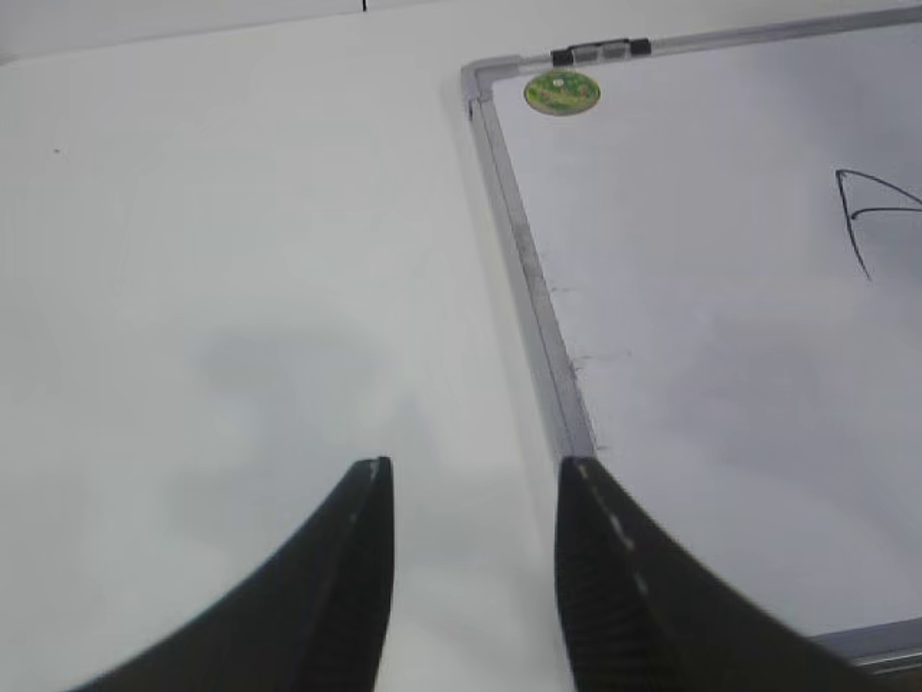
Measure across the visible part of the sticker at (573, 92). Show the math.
True size: about 5.8 cm
Opposite edges: (525, 92), (600, 92)
Apparent size = 600 - 525 = 75 px
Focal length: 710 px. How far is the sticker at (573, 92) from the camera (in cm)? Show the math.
Distance = focal length * true size / apparent size = 710 * 5.8 / 75 = 54.9 cm
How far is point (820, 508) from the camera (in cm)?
33.9
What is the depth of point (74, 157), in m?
0.526
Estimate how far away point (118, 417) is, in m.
0.380
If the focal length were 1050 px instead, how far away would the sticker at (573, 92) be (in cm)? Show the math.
Distance = focal length * true size / apparent size = 1050 * 5.8 / 75 = 81.2 cm
